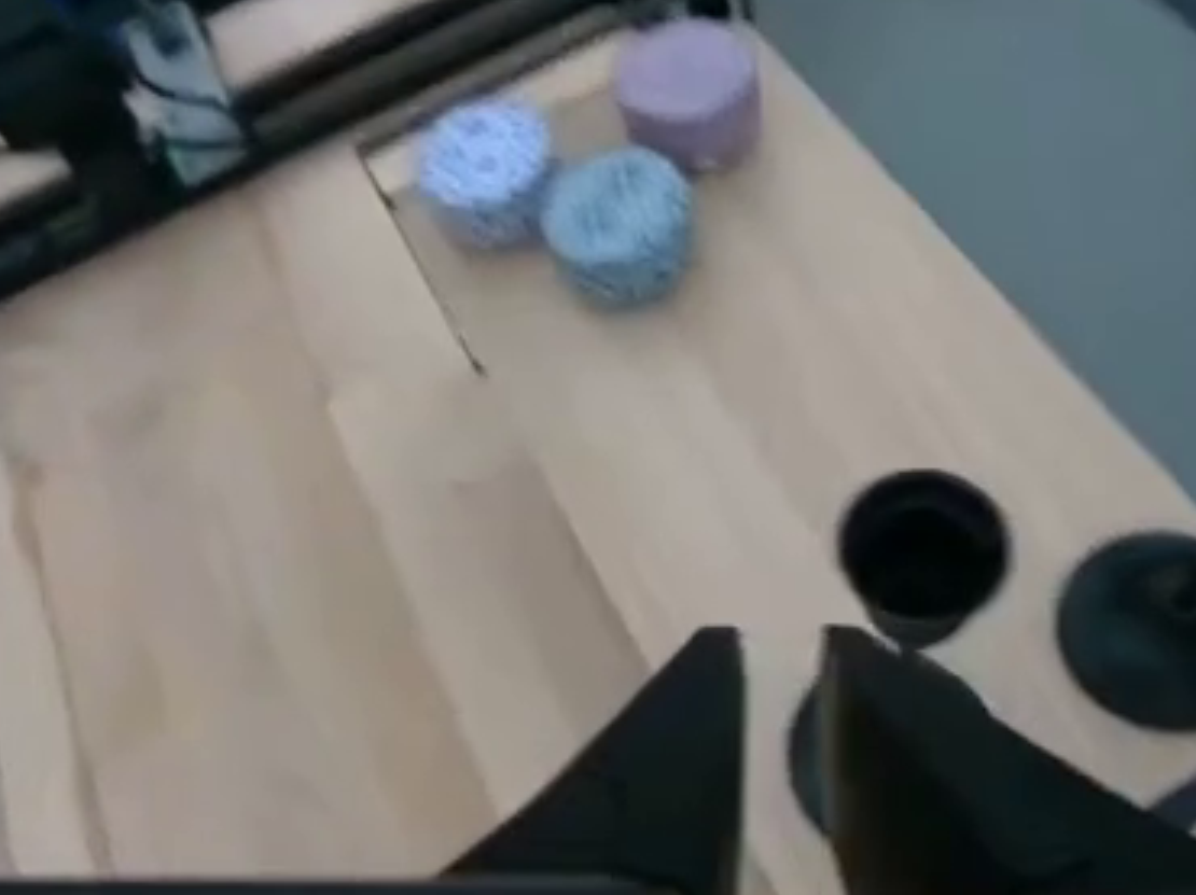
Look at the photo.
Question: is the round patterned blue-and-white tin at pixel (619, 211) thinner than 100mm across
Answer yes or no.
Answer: yes

